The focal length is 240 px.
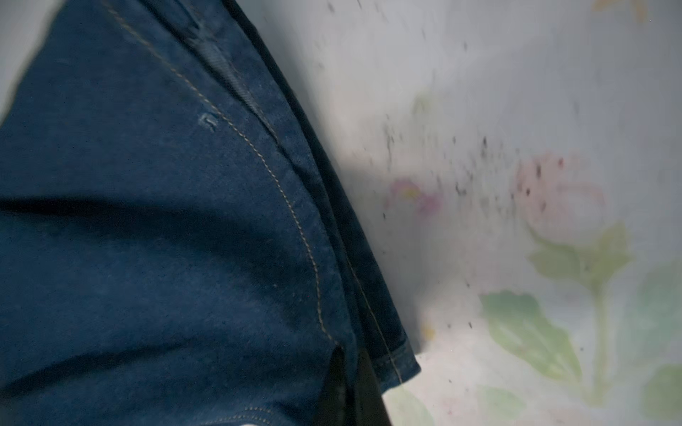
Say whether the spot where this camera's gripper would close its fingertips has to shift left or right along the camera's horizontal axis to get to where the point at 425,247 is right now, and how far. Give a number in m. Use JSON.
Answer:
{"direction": "right", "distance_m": 0.044}

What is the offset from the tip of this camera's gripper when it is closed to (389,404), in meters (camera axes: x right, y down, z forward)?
(0.025, 0.047, 0.044)

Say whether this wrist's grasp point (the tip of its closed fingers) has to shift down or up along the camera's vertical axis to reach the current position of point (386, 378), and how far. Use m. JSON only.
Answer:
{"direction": "down", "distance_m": 0.030}

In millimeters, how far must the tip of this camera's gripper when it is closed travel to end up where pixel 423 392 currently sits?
69

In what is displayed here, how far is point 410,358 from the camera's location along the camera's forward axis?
0.434 feet

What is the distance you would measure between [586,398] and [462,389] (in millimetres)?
55

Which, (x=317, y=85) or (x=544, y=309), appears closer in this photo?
(x=544, y=309)

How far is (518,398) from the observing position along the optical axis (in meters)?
0.121

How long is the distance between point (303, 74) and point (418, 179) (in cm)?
9.1

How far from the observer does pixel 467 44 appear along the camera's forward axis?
0.124 metres

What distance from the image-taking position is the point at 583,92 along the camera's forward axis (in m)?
0.112

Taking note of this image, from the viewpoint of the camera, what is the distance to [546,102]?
0.116 meters

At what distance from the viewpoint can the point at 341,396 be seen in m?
0.070

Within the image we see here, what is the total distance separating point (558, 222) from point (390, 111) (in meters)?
0.098

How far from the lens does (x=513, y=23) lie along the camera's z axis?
11.9 cm

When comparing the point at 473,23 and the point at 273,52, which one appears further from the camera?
the point at 273,52

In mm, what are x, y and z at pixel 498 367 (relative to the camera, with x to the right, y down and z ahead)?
(78, 70, 123)

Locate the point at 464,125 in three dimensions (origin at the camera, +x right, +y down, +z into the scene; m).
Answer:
(0.062, -0.047, 0.125)

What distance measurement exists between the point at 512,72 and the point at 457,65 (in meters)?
0.026

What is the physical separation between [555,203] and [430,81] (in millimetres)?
84

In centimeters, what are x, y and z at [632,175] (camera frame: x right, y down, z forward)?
(12.9, -2.0, 10.8)

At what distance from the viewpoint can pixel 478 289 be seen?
0.125 meters

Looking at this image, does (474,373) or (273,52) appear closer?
(474,373)

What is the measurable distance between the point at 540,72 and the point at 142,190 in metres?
0.201

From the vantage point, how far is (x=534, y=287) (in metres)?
0.119
